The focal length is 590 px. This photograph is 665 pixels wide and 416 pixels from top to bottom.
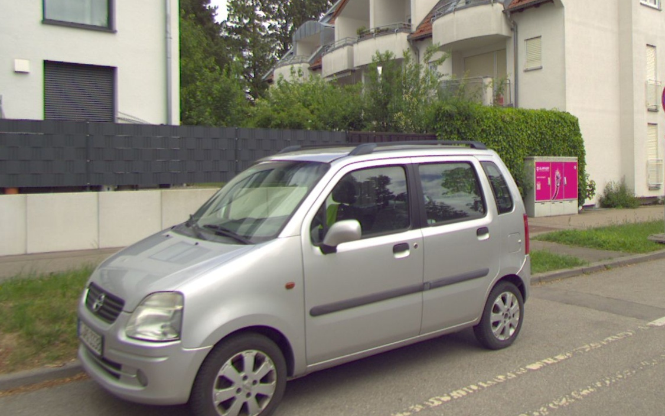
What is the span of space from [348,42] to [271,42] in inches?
1121

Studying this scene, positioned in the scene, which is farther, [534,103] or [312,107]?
[312,107]

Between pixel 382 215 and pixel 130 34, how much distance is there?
27.8ft

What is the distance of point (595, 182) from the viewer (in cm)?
1638

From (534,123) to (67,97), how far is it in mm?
11341

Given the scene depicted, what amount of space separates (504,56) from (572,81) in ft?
10.9

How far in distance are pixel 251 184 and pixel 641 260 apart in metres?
7.08

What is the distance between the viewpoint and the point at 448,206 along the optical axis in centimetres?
580

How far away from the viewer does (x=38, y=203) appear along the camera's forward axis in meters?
9.71

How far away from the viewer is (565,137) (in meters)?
16.4

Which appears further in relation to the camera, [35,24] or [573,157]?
[573,157]

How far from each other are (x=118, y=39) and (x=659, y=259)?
10.2m

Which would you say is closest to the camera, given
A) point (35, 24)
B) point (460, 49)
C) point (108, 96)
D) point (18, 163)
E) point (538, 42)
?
point (18, 163)

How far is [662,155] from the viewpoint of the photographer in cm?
1941

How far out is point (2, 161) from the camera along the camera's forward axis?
945cm

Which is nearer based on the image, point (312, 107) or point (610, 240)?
point (610, 240)

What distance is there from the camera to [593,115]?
59.3 feet

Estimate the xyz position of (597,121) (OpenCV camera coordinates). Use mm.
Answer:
(8677, -2706, 18184)

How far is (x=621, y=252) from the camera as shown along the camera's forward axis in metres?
9.12

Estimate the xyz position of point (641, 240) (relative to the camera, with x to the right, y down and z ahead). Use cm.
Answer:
(539, 55, 974)

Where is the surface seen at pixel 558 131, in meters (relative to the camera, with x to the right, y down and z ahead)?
(6.56, -2.11, 16.20)

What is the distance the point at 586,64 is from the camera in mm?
17780

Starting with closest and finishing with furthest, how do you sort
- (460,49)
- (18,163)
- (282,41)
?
(18,163) → (460,49) → (282,41)
